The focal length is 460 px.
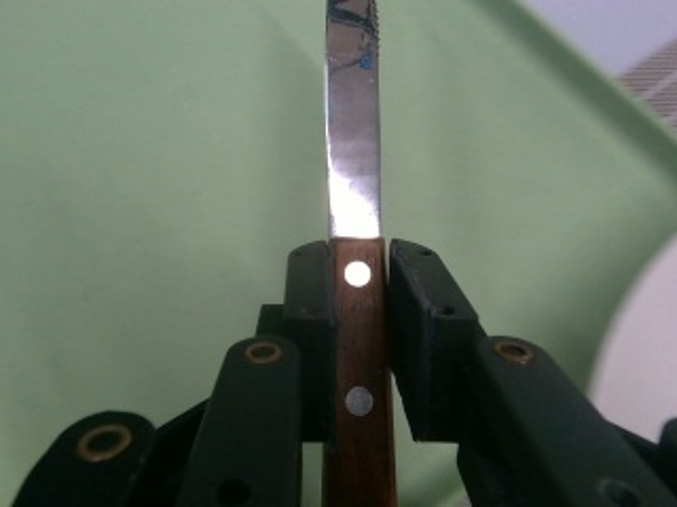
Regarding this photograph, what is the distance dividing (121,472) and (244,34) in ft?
0.627

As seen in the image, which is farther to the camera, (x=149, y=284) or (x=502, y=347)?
(x=149, y=284)

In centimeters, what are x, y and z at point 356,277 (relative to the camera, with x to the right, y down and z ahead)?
(0.3, 0.5, 9.2)

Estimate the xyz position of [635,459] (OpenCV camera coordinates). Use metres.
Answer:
(0.031, 0.022, 0.050)

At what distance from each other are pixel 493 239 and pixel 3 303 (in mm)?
182

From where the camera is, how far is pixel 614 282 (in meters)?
0.163

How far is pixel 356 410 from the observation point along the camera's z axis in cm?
8.4

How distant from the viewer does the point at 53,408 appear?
0.152 metres

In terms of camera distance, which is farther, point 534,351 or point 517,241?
point 517,241

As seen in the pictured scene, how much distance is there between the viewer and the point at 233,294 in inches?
6.44

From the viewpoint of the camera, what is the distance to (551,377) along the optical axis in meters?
0.065

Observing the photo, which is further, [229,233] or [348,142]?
[229,233]

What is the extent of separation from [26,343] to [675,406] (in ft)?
0.670

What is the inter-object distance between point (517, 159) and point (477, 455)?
0.134 m

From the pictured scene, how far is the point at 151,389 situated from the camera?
0.154m

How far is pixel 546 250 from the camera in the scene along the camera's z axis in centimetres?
16.7

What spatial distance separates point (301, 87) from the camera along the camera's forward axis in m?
0.189

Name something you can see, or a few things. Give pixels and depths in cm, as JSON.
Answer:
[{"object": "knife", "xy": [352, 159], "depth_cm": 9.9}]
